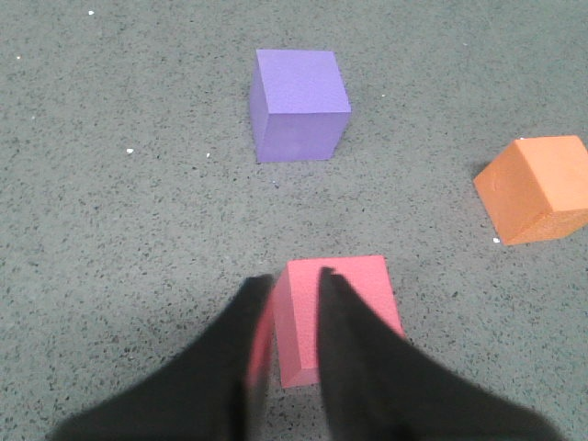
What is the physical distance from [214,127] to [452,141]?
0.211 metres

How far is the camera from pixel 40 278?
0.280m

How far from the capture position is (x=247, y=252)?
12.37 inches

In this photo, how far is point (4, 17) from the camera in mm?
379

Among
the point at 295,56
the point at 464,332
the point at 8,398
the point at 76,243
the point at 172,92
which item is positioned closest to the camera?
the point at 8,398

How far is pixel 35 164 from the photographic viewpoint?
0.318 meters

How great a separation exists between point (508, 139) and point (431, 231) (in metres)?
0.140

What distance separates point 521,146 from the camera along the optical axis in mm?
332

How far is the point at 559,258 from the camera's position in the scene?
363 millimetres

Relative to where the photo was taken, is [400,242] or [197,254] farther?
[400,242]

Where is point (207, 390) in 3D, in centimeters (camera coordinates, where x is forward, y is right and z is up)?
(6.4, -1.2, -2.7)

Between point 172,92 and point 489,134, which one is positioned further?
point 489,134

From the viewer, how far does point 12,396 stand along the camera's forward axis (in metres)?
0.246

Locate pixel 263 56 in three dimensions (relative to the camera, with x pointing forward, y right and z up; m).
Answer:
(0.331, -0.023, 0.105)

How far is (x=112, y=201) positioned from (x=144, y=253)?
4.6 centimetres

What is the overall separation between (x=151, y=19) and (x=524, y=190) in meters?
0.345

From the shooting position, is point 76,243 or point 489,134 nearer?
point 76,243

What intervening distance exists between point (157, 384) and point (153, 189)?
0.274 meters

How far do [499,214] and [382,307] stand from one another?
165mm

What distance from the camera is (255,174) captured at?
0.348 m

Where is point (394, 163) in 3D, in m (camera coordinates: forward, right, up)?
(0.380, 0.084, 0.030)

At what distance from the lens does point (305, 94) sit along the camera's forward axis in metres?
0.319

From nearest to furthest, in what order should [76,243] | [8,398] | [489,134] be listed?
[8,398]
[76,243]
[489,134]
